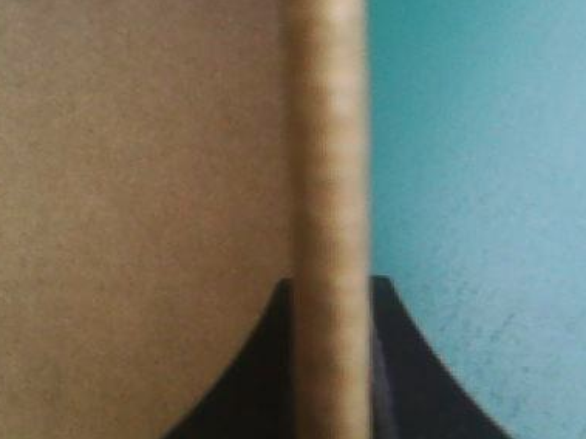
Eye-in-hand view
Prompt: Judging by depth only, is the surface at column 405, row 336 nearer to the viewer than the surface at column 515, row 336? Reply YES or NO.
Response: YES

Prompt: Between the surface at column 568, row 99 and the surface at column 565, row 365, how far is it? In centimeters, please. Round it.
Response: 12 cm

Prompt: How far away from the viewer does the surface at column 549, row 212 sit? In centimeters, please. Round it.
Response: 33 cm

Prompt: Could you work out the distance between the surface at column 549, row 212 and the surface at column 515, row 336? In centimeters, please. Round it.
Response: 6 cm

